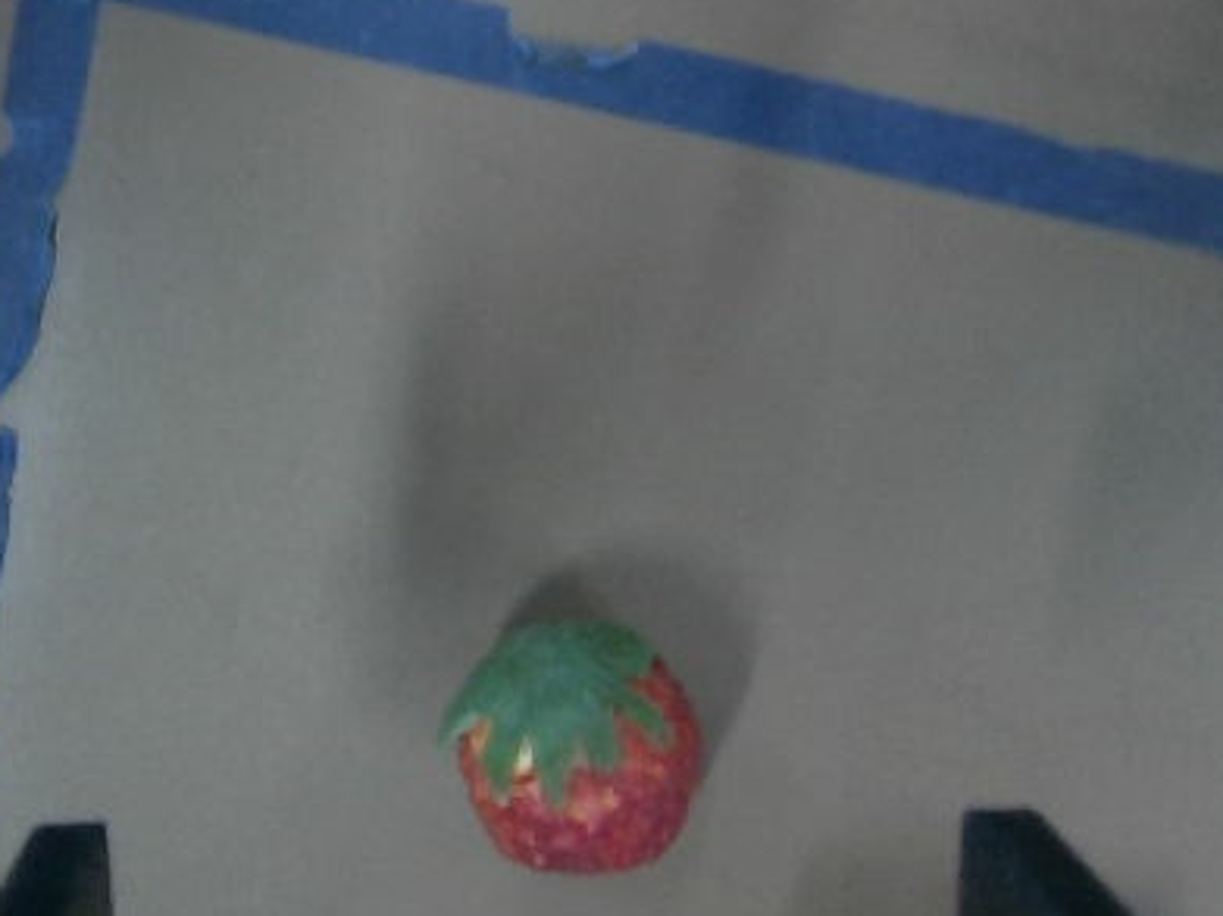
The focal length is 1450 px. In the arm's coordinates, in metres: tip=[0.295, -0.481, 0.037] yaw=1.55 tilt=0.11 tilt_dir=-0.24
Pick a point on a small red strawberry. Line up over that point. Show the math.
Small red strawberry: pixel (570, 726)
Spot straight below the gripper: (521, 770)
Error right in the image ≈ 0.006 m
Error up in the image ≈ 0.005 m
Image right, in the arm's axes = (cos(yaw), sin(yaw)) = (cos(1.55), sin(1.55)) = (0.021, 1.000)
Image up, in the arm's axes = (-sin(yaw), cos(yaw)) = (-1.000, 0.021)
Move = error right × image right + error up × image up = 0.006 × (0.021, 1.000) + 0.005 × (-1.000, 0.021) = (-0.005, 0.006) m
Target = tip + move = (0.295, -0.481) + (-0.005, 0.006) = (0.290, -0.475) m
Distance to move = √((-0.005)² + 0.006²) = 0.008 m
Lined up before the move (within 0.02 m)? 0.008 < 0.02, so yes
